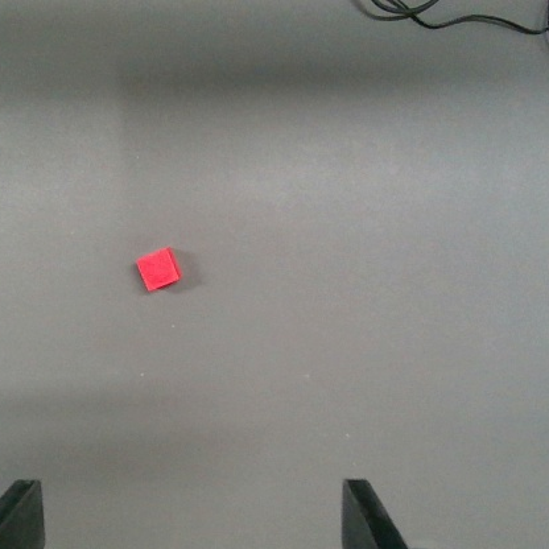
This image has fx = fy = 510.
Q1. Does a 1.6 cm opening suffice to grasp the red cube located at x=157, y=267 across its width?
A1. No.

